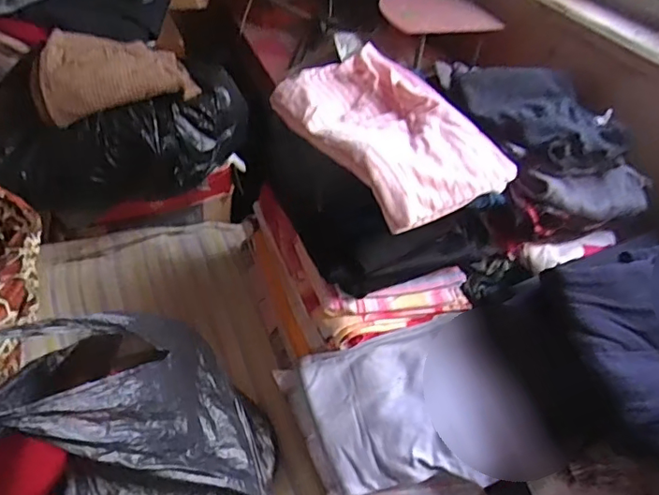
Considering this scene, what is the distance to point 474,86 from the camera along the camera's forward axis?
3.234 ft

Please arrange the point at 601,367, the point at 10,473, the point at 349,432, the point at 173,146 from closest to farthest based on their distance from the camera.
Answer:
the point at 10,473, the point at 601,367, the point at 349,432, the point at 173,146

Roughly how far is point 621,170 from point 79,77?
97.0cm

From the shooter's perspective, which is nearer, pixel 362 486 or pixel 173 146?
pixel 362 486

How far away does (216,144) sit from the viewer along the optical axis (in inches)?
43.51

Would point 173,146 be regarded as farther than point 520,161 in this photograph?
Yes

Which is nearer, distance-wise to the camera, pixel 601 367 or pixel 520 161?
pixel 601 367

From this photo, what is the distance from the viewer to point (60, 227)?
1.069 m

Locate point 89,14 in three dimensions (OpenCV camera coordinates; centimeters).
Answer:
(-52.5, -50.9, 117.0)

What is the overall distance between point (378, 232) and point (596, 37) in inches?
25.91

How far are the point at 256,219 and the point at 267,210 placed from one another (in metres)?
0.070

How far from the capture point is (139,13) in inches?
47.19

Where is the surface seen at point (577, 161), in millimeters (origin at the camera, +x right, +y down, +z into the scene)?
(395, -137, 854)

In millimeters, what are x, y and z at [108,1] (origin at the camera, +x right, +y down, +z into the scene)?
(-483, -536, 1167)

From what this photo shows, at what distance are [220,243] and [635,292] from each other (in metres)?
0.804

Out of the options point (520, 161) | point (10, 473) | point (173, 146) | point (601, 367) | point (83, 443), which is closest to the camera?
point (83, 443)

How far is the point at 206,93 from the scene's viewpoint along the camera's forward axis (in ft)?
3.534

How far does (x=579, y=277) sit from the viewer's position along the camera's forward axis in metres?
0.773

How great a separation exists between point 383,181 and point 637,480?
0.555 metres

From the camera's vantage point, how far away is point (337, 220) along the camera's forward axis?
2.548 ft

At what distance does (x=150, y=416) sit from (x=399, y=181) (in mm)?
413

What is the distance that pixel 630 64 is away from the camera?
1.010 m

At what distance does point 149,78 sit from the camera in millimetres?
994
